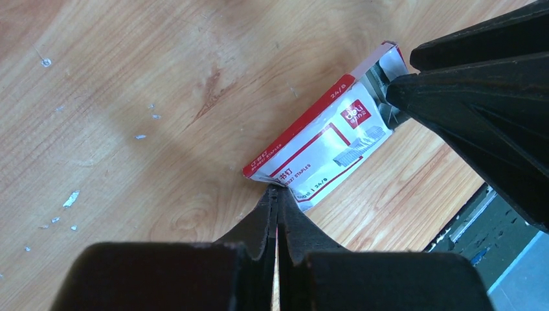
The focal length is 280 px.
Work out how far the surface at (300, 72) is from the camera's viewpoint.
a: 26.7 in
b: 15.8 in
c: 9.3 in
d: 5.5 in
d
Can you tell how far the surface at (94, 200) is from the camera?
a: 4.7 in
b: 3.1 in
a
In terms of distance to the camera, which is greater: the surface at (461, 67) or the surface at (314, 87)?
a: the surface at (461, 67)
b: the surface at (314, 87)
b
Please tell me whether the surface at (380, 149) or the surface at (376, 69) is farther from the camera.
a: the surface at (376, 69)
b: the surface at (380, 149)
b
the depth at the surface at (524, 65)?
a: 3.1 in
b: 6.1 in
a
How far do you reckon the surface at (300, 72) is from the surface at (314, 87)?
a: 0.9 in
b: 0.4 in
b
